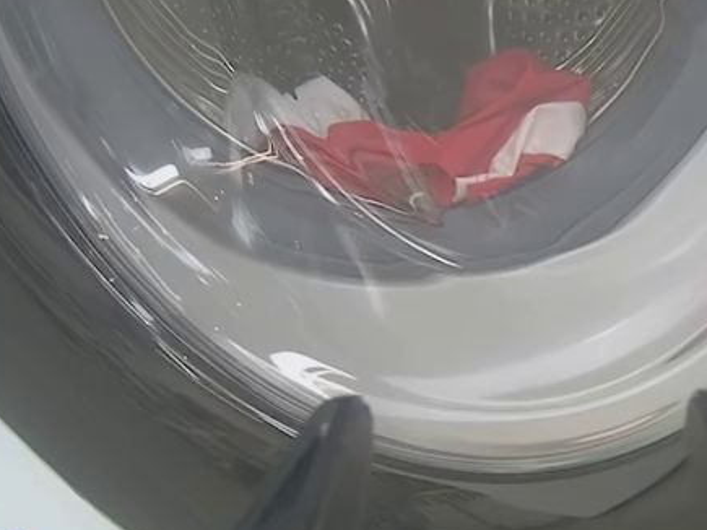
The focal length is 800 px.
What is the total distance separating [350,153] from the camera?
42.8 cm

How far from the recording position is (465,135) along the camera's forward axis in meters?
0.43

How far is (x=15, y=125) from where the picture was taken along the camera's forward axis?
1.078 ft

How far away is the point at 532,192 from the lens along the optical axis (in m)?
0.40

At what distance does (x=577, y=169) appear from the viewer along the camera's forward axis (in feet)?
1.30

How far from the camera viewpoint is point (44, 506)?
48.1 cm

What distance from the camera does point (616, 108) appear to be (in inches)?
15.15

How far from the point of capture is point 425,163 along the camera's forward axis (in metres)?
0.43

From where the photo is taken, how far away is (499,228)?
0.39m
